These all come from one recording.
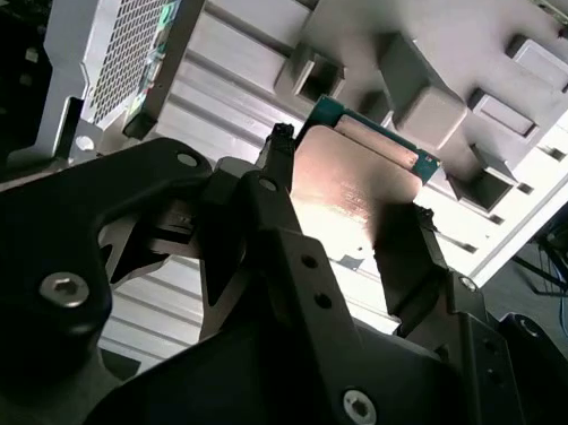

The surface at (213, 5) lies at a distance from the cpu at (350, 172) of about 10.0 inches.
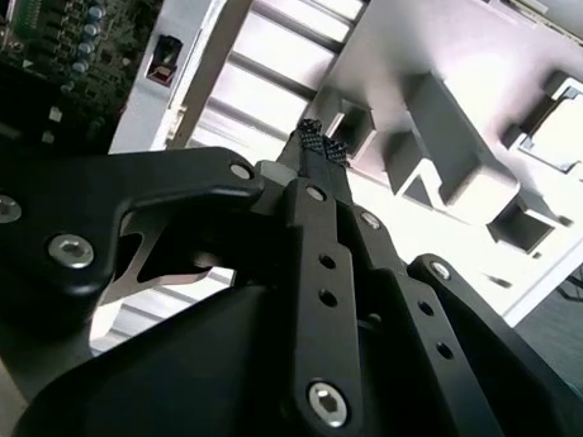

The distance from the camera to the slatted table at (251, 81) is 14.4 inches.
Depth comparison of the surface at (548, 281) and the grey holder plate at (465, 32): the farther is the surface at (548, 281).
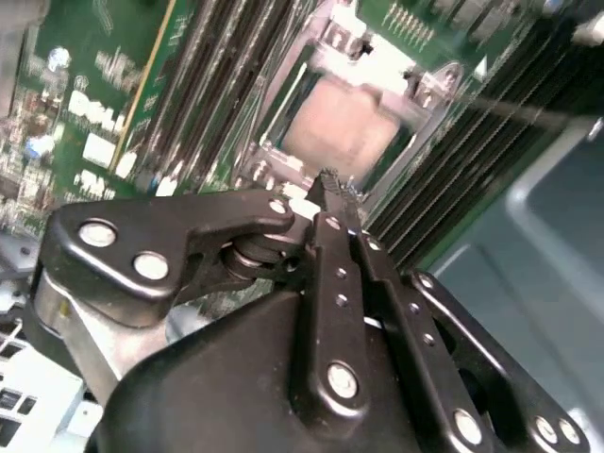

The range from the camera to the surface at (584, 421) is 4.7 inches.
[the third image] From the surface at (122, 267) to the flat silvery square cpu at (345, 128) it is 5.0 inches.
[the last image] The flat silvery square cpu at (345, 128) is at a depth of 6.6 inches.
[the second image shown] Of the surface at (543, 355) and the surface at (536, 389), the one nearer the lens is the surface at (536, 389).
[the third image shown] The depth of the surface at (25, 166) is 7.3 inches.
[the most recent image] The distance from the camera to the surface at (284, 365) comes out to 2.6 inches.
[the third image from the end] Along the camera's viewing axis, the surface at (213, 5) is 13.3 inches out.
